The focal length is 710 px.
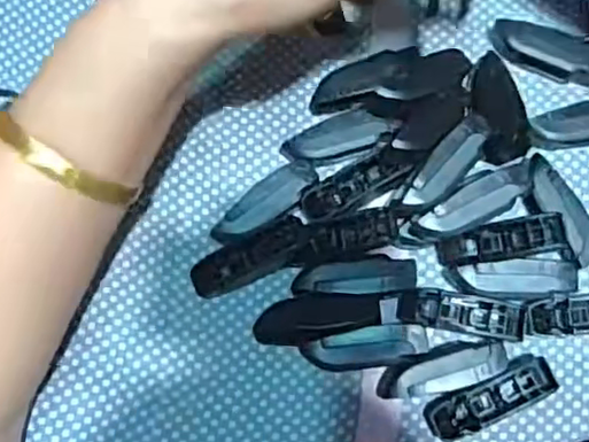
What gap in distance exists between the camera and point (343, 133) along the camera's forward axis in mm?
333

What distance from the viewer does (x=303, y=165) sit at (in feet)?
1.085

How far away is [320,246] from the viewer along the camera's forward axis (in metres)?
0.327

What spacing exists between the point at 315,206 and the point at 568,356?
0.134 m

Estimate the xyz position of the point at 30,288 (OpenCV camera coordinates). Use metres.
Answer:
(-0.101, 0.026, 0.280)

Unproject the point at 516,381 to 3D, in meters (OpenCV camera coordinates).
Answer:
(0.097, 0.070, 0.307)

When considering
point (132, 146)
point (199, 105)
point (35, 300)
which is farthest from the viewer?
point (199, 105)

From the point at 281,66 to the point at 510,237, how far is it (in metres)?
0.140

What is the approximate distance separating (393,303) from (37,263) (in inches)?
5.82

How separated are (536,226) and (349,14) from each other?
0.142 m

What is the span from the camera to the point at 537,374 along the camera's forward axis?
305mm

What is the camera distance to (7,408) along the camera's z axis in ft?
0.966

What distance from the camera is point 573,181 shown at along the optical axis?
334 millimetres

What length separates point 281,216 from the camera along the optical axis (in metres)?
0.327

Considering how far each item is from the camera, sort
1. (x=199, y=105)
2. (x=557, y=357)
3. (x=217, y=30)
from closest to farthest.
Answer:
(x=217, y=30)
(x=557, y=357)
(x=199, y=105)

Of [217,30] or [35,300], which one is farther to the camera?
[35,300]

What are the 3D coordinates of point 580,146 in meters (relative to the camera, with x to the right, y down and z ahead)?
(0.139, -0.036, 0.336)

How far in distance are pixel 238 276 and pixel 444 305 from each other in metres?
0.095

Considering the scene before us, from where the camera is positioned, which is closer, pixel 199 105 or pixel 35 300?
pixel 35 300

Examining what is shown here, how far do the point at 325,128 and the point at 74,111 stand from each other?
0.130m

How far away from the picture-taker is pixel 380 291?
0.315 m

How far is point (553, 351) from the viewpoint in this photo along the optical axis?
31.5 cm
